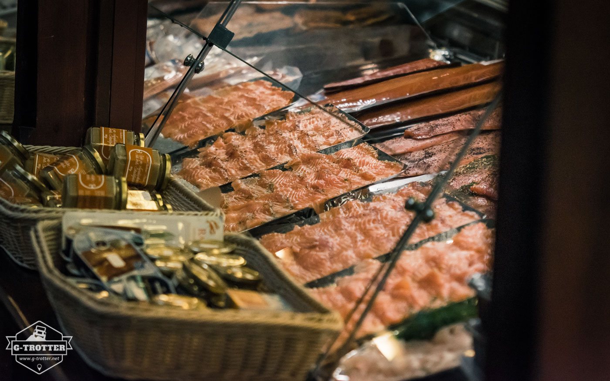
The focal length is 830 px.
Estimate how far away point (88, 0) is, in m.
1.35
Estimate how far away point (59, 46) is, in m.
1.34
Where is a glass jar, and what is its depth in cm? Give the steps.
Pixel: (73, 166)
Endpoints: (41, 177), (100, 156)
Span in the image = sqrt((100 - 41)^2 + (177 - 156)^2) = 63 px
True span: about 8.9 cm
Depth = focal length * true span / span in the image = 830 * 8.9 / 63 = 117.3 cm
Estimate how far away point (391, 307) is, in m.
0.94
